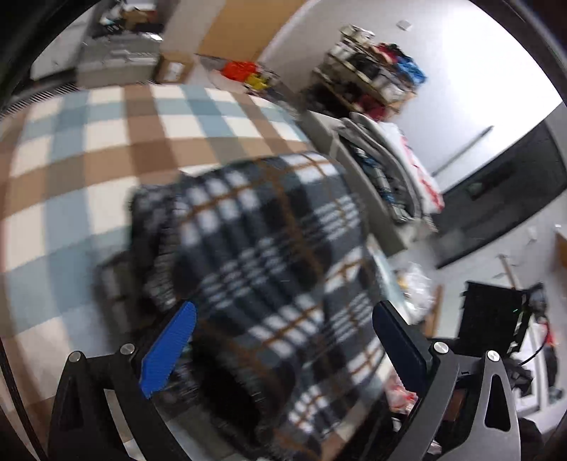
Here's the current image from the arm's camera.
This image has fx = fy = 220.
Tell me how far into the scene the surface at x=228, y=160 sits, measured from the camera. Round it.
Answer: 30 cm or so.
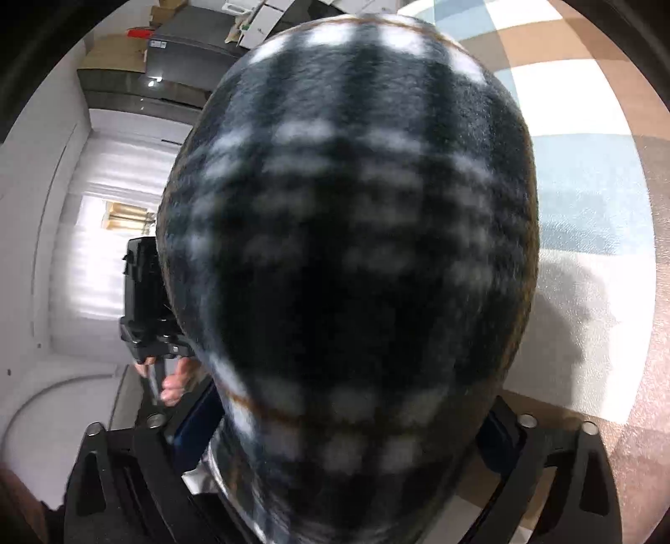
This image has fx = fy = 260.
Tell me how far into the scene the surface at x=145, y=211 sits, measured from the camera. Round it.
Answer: 223 cm or so.
